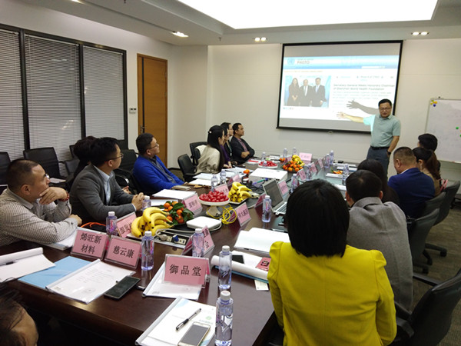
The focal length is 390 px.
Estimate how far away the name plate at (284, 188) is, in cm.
341.2
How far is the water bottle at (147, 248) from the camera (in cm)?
175.3
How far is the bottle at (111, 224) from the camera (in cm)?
211.3
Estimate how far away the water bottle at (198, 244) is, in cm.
189.9
